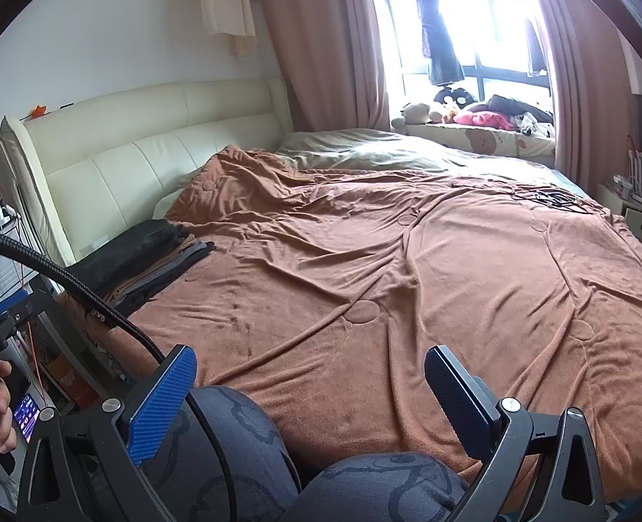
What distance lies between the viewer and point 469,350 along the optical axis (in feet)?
0.826

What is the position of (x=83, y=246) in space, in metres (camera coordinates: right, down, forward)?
(-0.666, -0.049, 0.578)

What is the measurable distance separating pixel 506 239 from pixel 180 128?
1096 mm

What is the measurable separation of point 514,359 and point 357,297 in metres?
0.209

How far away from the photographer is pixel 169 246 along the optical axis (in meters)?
0.481

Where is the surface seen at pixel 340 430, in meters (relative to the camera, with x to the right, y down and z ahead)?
(0.017, 0.145, 0.210)

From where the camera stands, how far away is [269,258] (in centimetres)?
49.3

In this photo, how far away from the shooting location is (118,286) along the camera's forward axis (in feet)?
1.270

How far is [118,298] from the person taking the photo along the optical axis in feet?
1.239

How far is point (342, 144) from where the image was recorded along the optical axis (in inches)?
45.26

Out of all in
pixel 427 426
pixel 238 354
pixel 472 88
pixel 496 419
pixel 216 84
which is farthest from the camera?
pixel 472 88

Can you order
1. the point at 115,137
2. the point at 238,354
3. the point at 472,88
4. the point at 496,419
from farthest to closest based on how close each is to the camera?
1. the point at 472,88
2. the point at 115,137
3. the point at 238,354
4. the point at 496,419

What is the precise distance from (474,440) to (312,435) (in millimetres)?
185

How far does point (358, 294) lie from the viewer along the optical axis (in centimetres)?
36.3

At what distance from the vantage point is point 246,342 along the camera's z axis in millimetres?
317

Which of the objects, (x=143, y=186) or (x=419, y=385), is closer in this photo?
(x=419, y=385)

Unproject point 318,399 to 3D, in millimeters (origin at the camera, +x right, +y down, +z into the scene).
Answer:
(-1, 128, 240)

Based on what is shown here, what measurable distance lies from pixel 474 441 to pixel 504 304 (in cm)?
29.3

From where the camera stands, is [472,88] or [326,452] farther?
[472,88]

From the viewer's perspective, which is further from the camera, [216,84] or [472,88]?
[472,88]

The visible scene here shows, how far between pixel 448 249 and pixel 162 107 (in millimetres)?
1047

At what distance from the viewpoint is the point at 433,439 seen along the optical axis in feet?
0.594

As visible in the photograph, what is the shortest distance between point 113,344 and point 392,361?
1.348 feet
